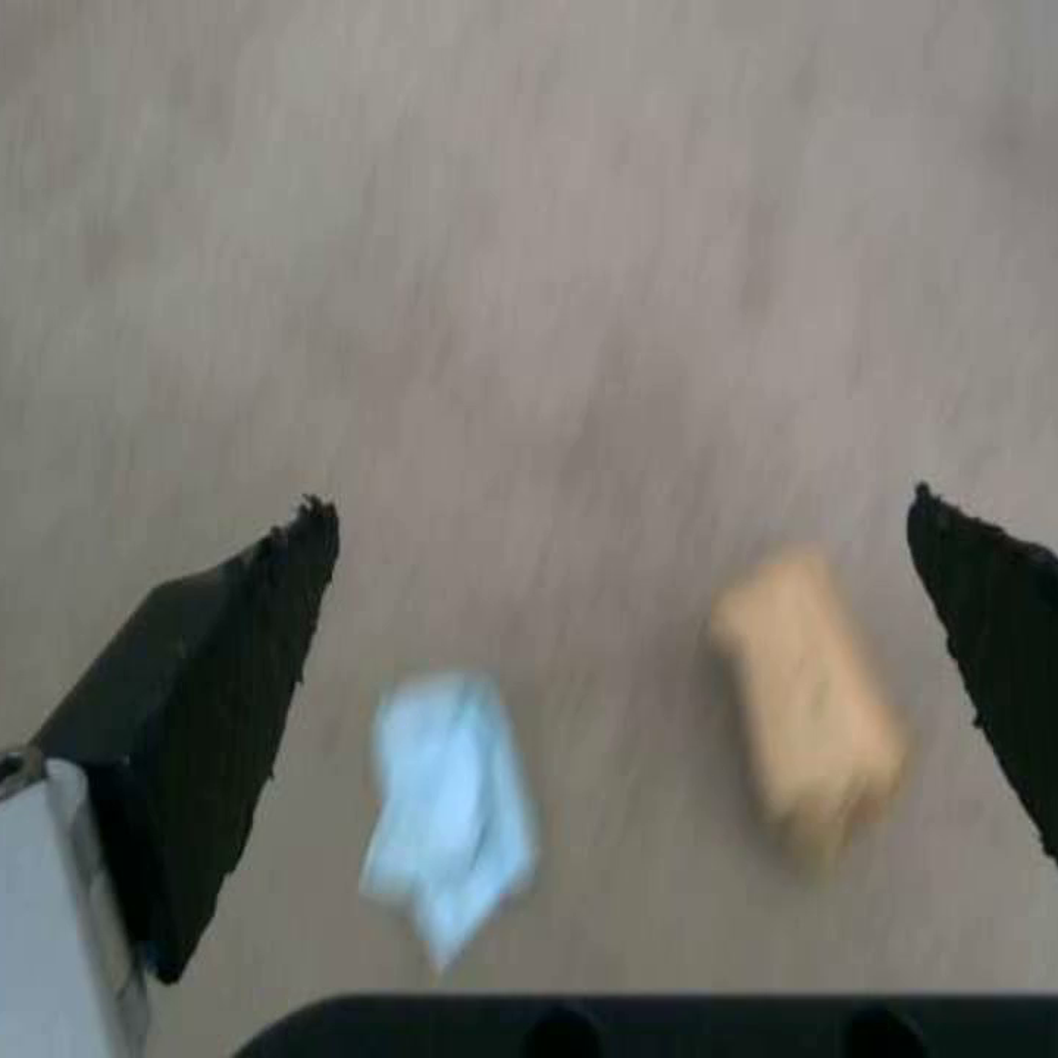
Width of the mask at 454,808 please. 108 millimeters
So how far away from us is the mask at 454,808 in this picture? 476 millimeters
